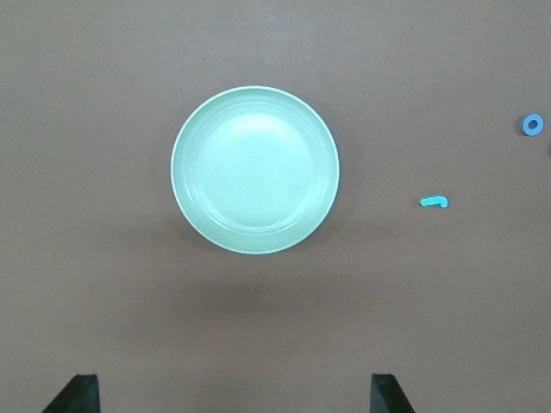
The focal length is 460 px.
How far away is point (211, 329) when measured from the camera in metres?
0.60

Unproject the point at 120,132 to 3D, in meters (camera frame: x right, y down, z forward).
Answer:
(-0.187, -0.089, 0.553)

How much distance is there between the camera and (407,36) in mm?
539

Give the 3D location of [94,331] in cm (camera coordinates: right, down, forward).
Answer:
(-23.8, 16.4, 59.8)

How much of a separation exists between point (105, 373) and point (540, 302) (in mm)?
582

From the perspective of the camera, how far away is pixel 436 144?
1.846 ft

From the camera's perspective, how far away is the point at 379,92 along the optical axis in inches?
21.66

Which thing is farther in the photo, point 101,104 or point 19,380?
point 19,380

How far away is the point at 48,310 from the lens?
1.941 feet

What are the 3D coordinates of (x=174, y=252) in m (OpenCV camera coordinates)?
(-0.128, 0.059, 0.581)

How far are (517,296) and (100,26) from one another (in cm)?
61.4

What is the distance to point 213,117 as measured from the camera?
54.0 cm

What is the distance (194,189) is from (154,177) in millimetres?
55

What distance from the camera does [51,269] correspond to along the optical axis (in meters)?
0.58

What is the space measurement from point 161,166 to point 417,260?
34.1cm

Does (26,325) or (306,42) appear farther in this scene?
(26,325)

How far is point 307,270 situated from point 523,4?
1.318ft

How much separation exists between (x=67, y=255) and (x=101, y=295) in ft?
0.22

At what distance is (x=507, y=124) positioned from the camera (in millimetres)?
560

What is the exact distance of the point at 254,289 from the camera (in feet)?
1.94
